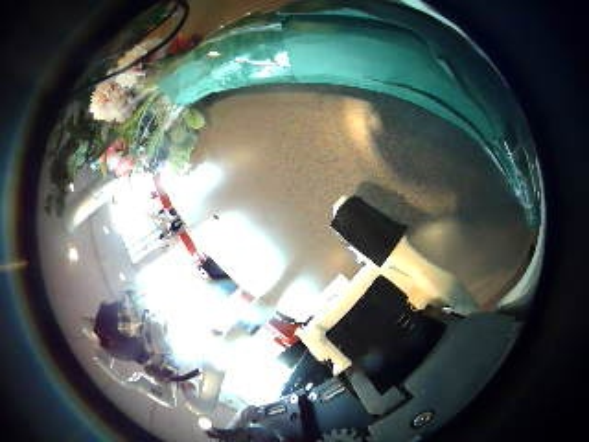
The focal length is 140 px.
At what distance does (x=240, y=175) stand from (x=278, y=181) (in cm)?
4.7

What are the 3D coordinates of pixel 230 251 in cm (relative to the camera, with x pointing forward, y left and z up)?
(25.8, 11.5, -6.6)

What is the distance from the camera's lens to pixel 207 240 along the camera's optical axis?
13.73 inches

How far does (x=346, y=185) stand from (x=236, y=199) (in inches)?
4.69

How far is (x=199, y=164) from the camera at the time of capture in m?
0.164

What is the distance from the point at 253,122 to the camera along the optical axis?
8.7 centimetres

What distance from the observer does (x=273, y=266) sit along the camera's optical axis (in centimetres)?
17.9

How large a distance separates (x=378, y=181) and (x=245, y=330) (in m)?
0.514

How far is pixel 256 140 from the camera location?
0.308 ft

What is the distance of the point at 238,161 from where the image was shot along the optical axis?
0.116 meters

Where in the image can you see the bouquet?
[181,133]

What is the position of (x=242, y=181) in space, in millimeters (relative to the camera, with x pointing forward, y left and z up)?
(128, 46, 35)

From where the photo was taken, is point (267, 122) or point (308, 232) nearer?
point (267, 122)

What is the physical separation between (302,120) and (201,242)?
1.620 ft

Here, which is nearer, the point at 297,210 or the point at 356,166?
the point at 356,166

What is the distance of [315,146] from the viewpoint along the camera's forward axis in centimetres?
7.3

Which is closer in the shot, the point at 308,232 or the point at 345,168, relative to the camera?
the point at 345,168

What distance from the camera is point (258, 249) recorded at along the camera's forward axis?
17.9 centimetres
